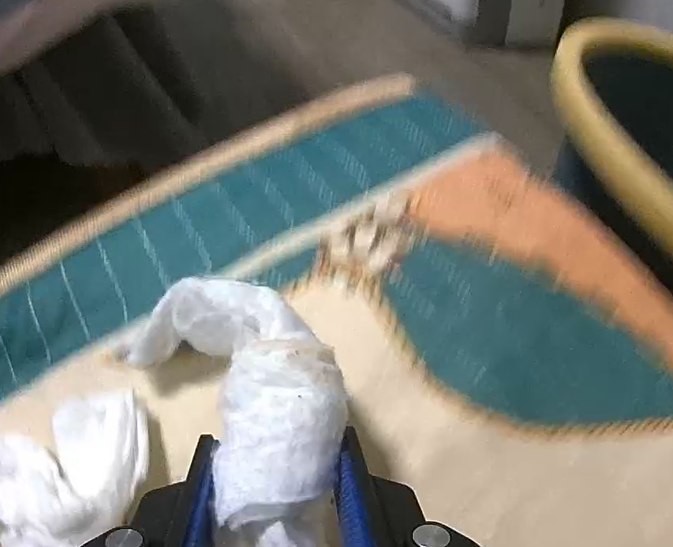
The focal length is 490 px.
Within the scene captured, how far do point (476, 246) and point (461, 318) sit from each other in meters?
0.034

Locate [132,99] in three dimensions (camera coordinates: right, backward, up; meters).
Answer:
(-0.177, -0.387, 0.160)

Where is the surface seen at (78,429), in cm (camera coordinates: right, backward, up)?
(-8.8, -14.3, -5.2)

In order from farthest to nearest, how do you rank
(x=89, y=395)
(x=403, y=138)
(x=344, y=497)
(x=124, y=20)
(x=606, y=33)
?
(x=124, y=20)
(x=606, y=33)
(x=403, y=138)
(x=89, y=395)
(x=344, y=497)

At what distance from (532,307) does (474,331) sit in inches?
1.05

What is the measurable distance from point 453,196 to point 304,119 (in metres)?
0.085

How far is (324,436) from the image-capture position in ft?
0.337

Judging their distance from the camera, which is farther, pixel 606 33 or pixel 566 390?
pixel 606 33

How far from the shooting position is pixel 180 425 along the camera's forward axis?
0.493ft

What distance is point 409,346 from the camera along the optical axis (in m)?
0.167

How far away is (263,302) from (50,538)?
0.323 ft

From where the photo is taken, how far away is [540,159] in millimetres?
588

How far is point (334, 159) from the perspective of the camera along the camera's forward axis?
8.64 inches

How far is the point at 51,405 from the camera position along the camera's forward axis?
15.2 cm

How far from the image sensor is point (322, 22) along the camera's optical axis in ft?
2.673

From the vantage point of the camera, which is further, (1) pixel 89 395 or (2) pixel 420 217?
(2) pixel 420 217

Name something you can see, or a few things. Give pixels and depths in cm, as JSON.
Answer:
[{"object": "twisted tissue", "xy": [279, 414], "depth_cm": 10.4}, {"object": "patterned mat", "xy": [531, 485], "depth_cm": 13.8}]

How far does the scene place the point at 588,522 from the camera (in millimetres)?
129
